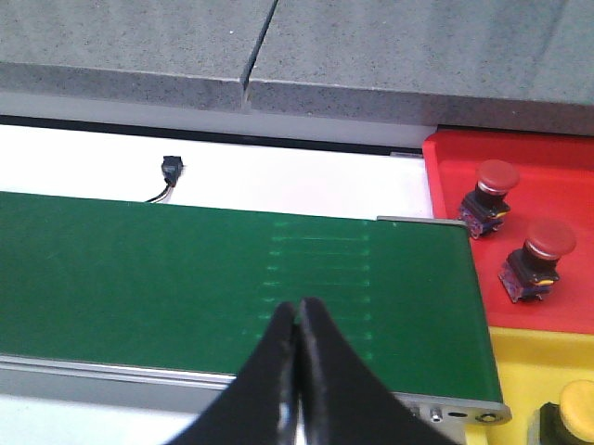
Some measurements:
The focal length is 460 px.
Q1. If the image is covered over from the top downward, is the yellow button at [576, 403] hidden before the red-domed button at [496, 173]?
A1. No

Q2. Would the yellow tray at [539, 362] be on the left or right hand side of a person facing the camera head-on?
A2. Left

Q3. A person stands in front of the camera, facing it. Which of their hands, left or right, is nearer to the red-domed button at [496, 173]?
A3. Left

Q4. Which way does the yellow tray at [539, 362] travel if it's shoved inward, toward the photo's middle, left or right?
A4. Left

Q5. If x were measured rightward from the left edge, which of the yellow button at [576, 403] and the image centre would have the higher x, the object or the centre?
A5. The object

